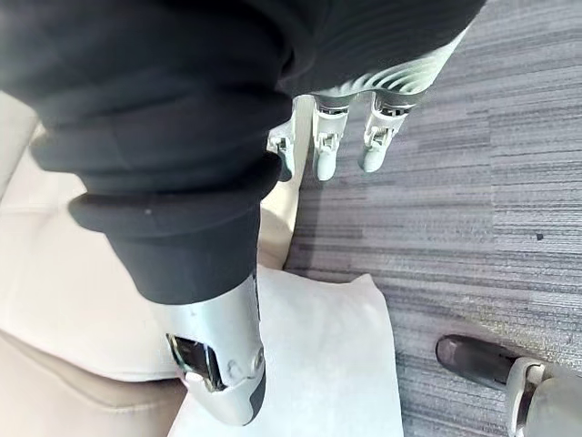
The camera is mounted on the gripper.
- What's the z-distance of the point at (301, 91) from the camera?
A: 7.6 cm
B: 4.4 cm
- A: 7.6 cm
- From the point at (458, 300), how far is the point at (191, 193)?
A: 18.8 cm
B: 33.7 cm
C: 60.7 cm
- C: 60.7 cm
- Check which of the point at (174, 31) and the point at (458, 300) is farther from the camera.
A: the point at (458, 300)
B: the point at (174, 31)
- A: the point at (458, 300)
